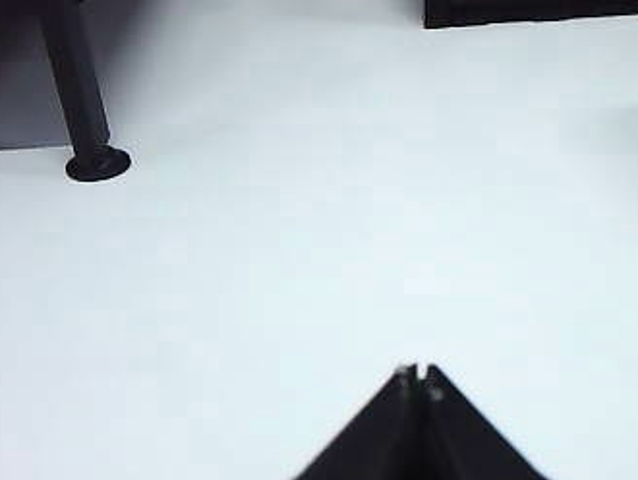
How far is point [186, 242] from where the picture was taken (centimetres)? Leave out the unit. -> 37.1
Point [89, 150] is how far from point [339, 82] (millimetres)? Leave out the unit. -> 149
